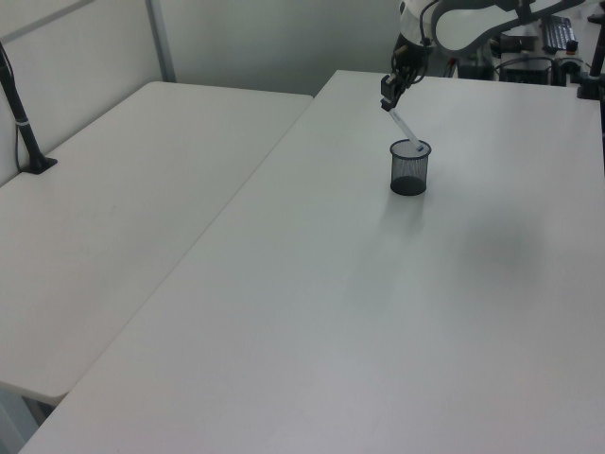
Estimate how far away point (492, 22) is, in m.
0.938
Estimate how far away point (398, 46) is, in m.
1.155
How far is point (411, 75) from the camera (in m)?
1.215
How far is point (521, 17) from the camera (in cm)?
91.6
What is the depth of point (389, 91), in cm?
119.2
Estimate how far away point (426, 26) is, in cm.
108.5
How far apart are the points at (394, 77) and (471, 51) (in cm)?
21.7
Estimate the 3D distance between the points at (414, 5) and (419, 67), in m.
0.128
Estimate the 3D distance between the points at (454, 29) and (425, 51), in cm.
17.3
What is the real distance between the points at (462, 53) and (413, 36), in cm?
14.7
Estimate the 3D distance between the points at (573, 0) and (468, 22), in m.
0.157
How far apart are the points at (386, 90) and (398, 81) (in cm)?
3.1
